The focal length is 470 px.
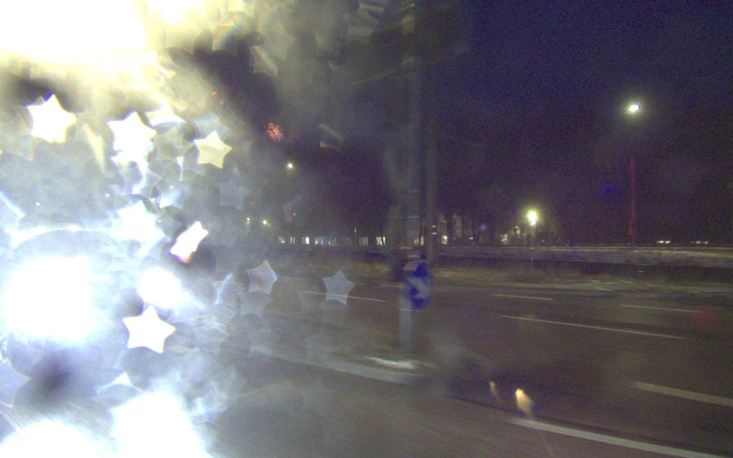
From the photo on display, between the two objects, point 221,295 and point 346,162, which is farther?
point 346,162

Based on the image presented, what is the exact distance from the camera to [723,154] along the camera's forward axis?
39.8 m

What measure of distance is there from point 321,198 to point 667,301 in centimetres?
5704

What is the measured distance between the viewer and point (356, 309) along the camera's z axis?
10106 millimetres

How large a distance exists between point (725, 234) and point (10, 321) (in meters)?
50.4

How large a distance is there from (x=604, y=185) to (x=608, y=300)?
3998 centimetres

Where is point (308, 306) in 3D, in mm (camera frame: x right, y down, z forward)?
(-1326, 1699, 10621)

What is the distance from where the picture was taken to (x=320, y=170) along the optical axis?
2615 inches

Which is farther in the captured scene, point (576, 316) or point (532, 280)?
point (532, 280)

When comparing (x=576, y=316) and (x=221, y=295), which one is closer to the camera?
(x=576, y=316)

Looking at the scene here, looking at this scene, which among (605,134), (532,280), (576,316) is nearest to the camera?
(576,316)

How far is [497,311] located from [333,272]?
9224mm

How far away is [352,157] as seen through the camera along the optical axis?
64213mm

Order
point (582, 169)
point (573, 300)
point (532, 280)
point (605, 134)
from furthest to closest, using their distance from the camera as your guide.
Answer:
1. point (605, 134)
2. point (582, 169)
3. point (532, 280)
4. point (573, 300)

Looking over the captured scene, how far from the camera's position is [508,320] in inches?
353

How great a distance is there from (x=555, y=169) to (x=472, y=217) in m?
11.0

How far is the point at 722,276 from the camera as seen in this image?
677 inches

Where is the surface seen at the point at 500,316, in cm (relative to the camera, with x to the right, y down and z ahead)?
(264, 168, 939)

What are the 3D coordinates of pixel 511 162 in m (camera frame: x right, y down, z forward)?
(15.61, -6.99, 51.50)

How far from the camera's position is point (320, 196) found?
6702 cm

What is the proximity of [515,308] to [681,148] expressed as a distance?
48070 millimetres

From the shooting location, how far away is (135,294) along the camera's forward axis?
6024mm

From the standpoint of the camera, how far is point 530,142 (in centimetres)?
5023
